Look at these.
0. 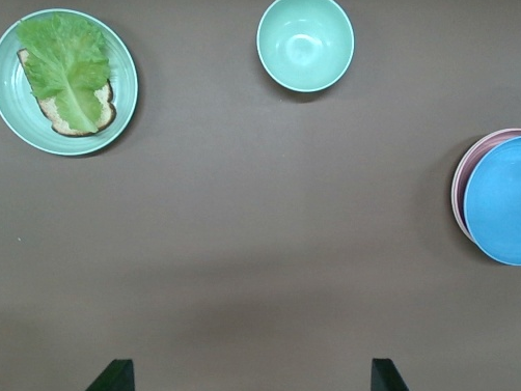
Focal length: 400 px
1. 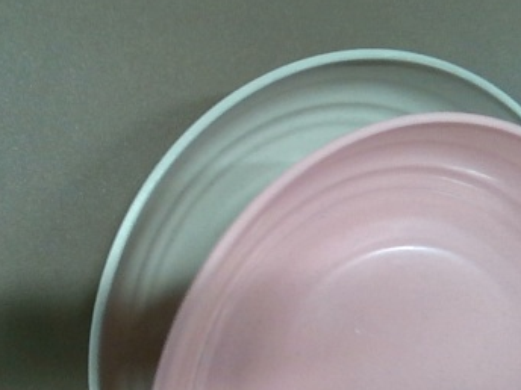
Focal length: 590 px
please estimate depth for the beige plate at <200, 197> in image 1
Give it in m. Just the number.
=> 0.188
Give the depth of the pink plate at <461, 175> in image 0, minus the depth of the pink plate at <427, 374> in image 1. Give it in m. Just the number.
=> 0.416
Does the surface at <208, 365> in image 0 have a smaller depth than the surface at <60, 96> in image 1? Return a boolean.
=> False
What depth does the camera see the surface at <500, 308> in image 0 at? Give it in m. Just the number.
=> 0.645
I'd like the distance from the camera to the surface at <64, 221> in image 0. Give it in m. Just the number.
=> 0.620
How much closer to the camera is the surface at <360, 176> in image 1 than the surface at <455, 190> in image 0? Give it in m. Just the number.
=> 0.439
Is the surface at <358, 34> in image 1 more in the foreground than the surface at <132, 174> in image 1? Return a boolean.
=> False
